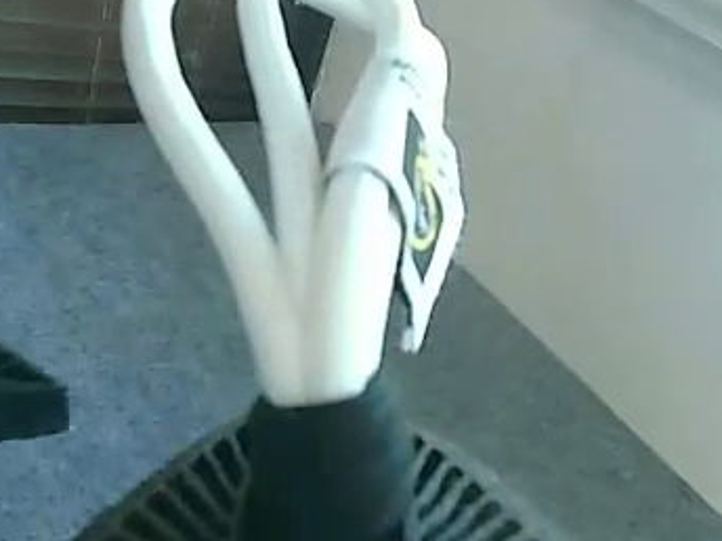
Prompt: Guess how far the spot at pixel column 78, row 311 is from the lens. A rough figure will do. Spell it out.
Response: five hundred fifty-two millimetres

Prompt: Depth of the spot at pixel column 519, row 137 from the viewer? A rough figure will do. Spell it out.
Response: six hundred fifty-nine millimetres

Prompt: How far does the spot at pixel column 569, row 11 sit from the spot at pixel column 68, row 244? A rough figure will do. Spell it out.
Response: three hundred fifty-three millimetres

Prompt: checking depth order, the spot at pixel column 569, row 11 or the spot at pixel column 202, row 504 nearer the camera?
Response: the spot at pixel column 202, row 504

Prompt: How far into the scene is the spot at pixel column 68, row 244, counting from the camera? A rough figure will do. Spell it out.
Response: six hundred one millimetres

